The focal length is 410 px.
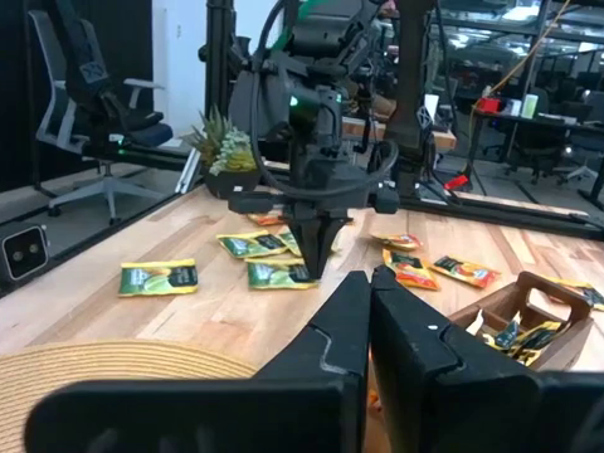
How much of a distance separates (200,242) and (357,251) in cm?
20.9

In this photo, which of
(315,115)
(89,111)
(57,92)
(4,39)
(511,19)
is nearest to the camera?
(315,115)

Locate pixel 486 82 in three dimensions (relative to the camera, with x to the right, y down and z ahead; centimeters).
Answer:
(177.8, -139.0, 379.5)

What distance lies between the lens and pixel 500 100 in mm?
3436

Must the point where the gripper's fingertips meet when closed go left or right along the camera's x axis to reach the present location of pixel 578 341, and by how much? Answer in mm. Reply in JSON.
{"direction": "right", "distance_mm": 219}

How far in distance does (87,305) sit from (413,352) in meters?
0.398

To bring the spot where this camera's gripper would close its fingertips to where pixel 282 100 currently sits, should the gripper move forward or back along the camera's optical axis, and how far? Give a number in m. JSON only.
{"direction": "forward", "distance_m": 0.242}

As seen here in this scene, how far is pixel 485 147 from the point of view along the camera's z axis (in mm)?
3831

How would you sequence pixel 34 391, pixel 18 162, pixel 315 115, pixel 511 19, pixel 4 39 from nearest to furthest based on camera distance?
pixel 34 391, pixel 315 115, pixel 4 39, pixel 18 162, pixel 511 19

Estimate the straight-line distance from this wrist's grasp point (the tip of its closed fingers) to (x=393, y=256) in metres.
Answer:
0.445

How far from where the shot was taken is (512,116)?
11.073 ft

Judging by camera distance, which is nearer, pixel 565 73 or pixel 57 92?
pixel 57 92

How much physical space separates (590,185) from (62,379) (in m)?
4.829

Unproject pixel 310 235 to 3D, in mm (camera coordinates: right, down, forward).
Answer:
(10, 10, 444)

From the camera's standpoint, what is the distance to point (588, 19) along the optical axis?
3451 mm

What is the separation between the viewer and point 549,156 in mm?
3704

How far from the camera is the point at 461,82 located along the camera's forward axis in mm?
3858

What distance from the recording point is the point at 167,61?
336.7 centimetres

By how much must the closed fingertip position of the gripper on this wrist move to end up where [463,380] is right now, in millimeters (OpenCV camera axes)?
(2, 3, -54)

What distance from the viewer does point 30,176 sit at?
278.5 centimetres

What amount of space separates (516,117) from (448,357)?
389.9 centimetres

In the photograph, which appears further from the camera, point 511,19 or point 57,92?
point 511,19

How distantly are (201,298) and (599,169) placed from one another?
4385 millimetres

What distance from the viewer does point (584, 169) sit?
378.2cm

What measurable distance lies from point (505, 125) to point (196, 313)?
4.019m

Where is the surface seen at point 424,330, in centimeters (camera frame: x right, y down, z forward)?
(2.2, 1.8, 7.1)

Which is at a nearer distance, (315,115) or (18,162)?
(315,115)
